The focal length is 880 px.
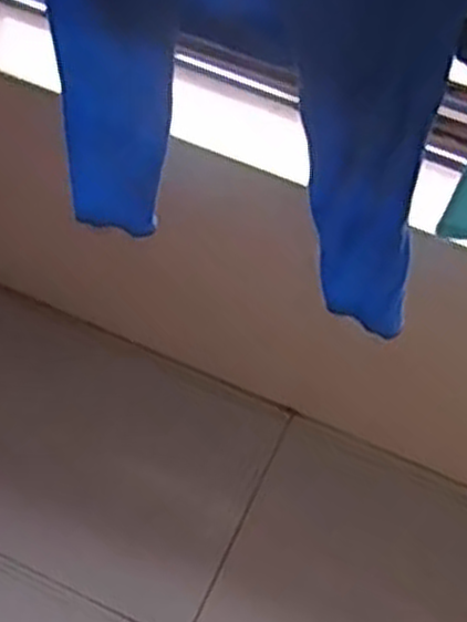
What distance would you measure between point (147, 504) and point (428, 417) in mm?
498

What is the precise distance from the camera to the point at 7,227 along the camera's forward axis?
4.733ft

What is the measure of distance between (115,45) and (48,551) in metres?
1.000

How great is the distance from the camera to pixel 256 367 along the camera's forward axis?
1.454 meters

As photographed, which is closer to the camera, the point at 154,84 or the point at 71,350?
the point at 154,84

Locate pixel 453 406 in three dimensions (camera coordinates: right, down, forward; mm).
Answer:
(374, 164, 1503)

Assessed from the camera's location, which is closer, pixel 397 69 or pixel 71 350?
pixel 397 69

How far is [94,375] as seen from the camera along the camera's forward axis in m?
1.495

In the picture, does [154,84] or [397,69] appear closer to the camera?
[397,69]

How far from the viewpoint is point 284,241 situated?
141.8 centimetres

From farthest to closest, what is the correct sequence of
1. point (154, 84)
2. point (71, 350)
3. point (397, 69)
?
point (71, 350), point (154, 84), point (397, 69)

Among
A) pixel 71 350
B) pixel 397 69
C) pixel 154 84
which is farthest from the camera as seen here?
pixel 71 350

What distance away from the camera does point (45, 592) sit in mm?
1374

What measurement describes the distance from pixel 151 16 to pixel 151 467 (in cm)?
92.0

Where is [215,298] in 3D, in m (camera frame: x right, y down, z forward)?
(-0.031, -0.020, 1.472)

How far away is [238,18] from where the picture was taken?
65.6 centimetres

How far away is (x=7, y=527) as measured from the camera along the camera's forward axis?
147.0cm

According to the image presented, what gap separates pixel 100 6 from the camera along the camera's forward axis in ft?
2.319

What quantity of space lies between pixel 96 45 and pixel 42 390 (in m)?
0.868

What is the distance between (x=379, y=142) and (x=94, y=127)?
28.5cm

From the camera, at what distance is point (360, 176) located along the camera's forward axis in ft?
2.330

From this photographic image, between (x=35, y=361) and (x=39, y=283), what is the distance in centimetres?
13.4

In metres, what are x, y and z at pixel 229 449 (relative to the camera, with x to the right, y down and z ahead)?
(-0.007, 0.227, 1.429)
